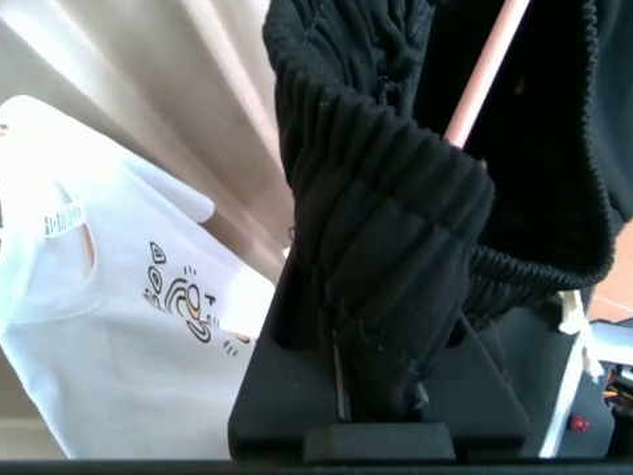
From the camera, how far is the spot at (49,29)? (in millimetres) Approximately 481 mm.
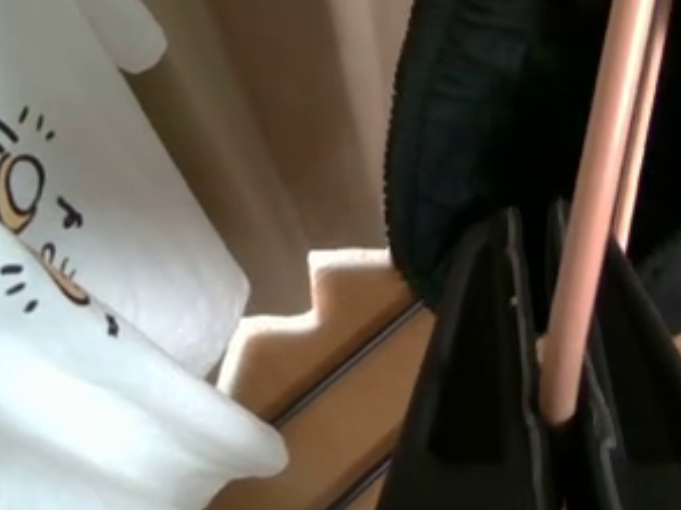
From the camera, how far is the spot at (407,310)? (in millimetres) Approximately 1244 mm.
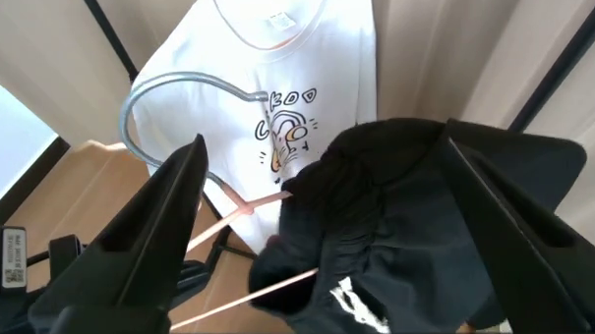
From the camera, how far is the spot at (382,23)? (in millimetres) Approximately 560 mm.
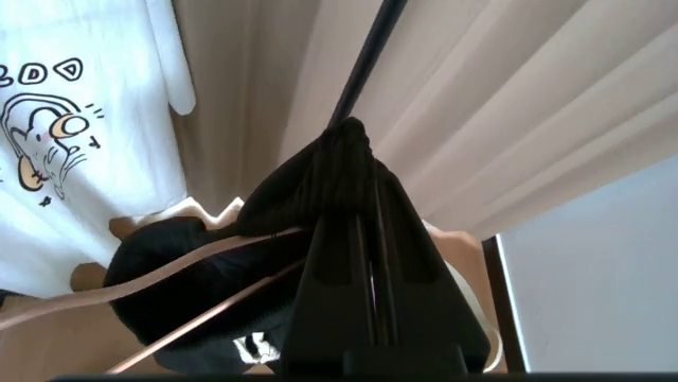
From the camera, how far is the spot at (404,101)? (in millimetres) Approximately 693 mm.
